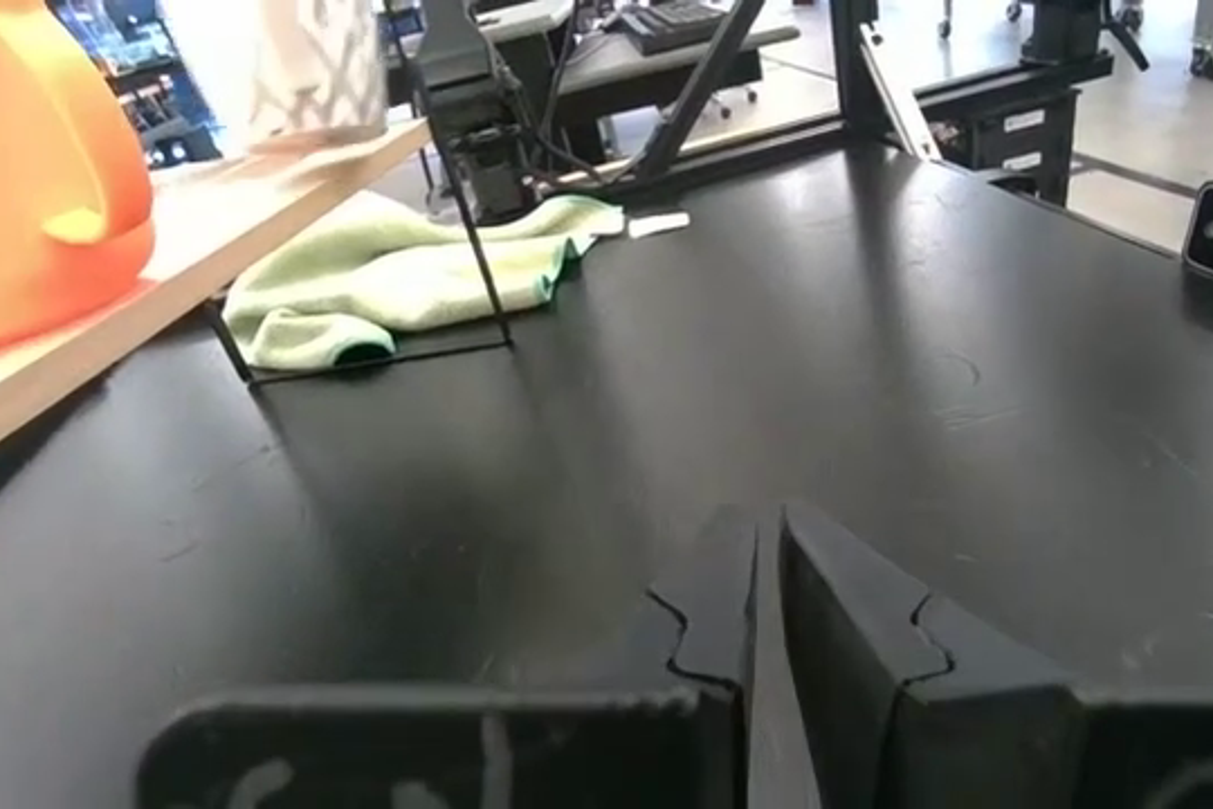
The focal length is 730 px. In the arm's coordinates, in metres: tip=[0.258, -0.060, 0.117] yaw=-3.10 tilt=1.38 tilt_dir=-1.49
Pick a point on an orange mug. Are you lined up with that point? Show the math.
Orange mug: at (61, 176)
Where the gripper would land if lowered straight down: below the picture
Gap right in the picture ≈ -0.166 m
Gap up in the picture ≈ 0.104 m
Picture right, in the arm's axes = (cos(yaw), sin(yaw)) = (cos(-3.10), sin(-3.10)) = (-0.999, -0.042)
Picture up, in the arm's axes = (-sin(yaw), cos(yaw)) = (0.042, -0.999)
Move = gap right × picture right + gap up × picture up = -0.166 × (-0.999, -0.042) + 0.104 × (0.042, -0.999) = (0.170, -0.097) m
New position = tip + move = (0.258, -0.060) + (0.170, -0.097) = (0.428, -0.157) m
Distance to move = √(0.170² + (-0.097)²) = 0.196 m
Lined up (within 0.02 m)? 0.196 ≥ 0.02, so no
